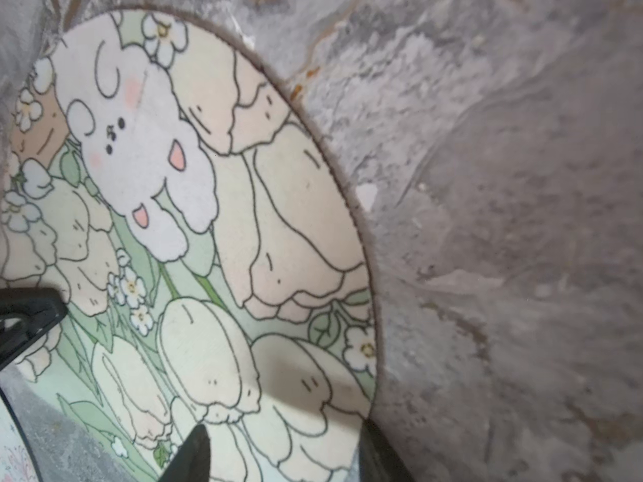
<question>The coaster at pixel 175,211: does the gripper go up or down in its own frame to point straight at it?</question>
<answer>Up</answer>
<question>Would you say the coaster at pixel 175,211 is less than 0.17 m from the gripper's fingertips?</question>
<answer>Yes</answer>
